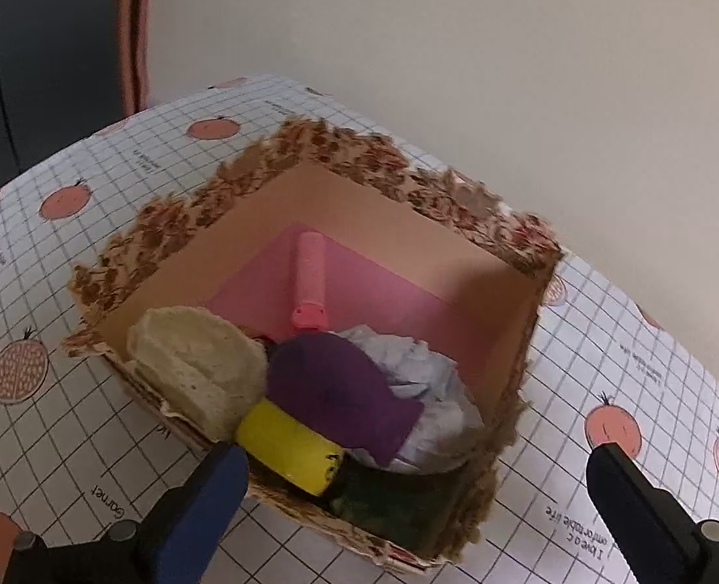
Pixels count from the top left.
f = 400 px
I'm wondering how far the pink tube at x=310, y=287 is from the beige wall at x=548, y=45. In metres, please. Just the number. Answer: 0.408
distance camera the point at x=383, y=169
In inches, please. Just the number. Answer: 12.0
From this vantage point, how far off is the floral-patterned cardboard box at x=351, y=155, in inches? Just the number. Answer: 12.2
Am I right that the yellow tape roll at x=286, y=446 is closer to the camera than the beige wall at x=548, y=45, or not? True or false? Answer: true
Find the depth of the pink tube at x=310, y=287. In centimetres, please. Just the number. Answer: 31.2
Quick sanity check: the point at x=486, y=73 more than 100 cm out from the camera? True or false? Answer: false
